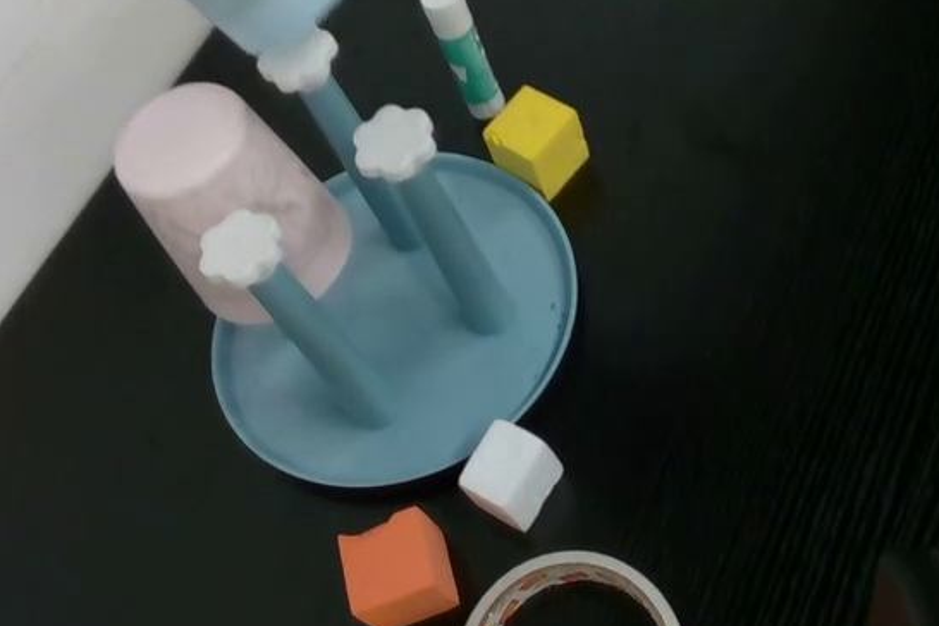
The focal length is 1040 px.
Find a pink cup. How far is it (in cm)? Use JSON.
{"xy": [195, 159], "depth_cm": 41.6}
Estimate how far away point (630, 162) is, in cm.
55.6
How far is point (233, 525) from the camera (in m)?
0.492
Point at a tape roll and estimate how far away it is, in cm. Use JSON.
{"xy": [570, 566], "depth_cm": 43.4}
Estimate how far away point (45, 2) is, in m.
0.572
